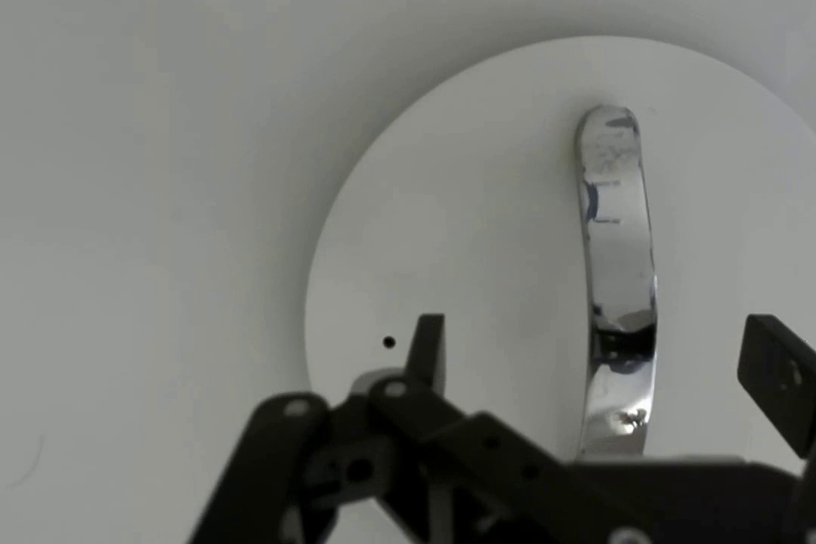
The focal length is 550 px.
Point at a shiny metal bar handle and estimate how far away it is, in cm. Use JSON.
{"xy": [622, 284], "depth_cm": 17.2}
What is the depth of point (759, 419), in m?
0.210
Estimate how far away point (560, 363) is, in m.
0.202
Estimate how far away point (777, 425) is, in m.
0.141
